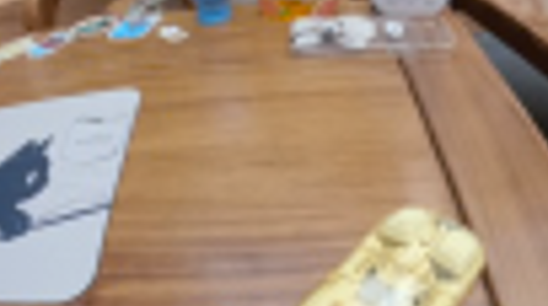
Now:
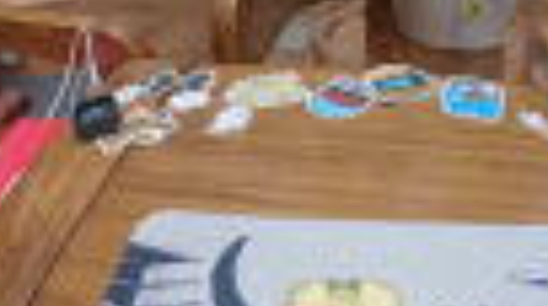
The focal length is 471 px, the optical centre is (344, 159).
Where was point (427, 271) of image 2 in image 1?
[35, 123]
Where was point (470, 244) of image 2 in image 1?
[67, 106]
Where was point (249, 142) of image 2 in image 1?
out of view
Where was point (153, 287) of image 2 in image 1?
out of view
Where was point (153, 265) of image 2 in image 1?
out of view
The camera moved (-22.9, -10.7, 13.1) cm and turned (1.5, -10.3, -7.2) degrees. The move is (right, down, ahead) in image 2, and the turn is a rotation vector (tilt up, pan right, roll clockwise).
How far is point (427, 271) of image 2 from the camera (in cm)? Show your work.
In image 1: (35, 123)
Lens distortion: too large to triangulate
Depth by eye ~ 23.6 cm
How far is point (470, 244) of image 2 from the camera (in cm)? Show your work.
In image 1: (67, 106)
Lens distortion: too large to triangulate
Depth by eye ~ 25.0 cm
